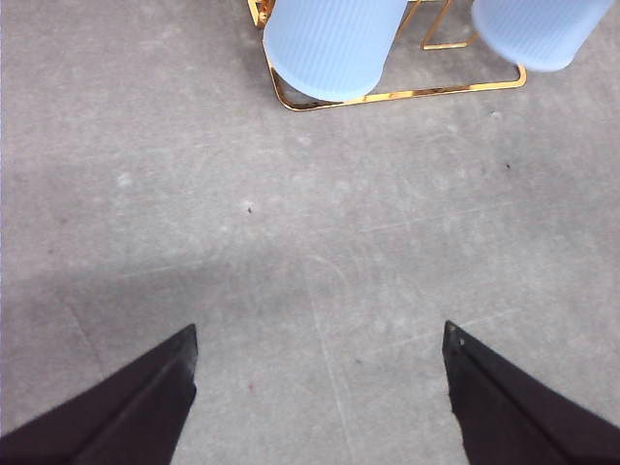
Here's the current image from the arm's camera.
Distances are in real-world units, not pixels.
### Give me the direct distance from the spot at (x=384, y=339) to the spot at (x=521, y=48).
around 9 in

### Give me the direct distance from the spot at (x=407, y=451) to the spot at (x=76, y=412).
around 9 in

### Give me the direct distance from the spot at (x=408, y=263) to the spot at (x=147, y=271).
around 7 in

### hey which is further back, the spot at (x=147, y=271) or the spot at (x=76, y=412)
the spot at (x=147, y=271)

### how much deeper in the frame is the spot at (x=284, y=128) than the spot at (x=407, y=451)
around 2 in

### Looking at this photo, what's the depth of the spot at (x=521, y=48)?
around 12 in

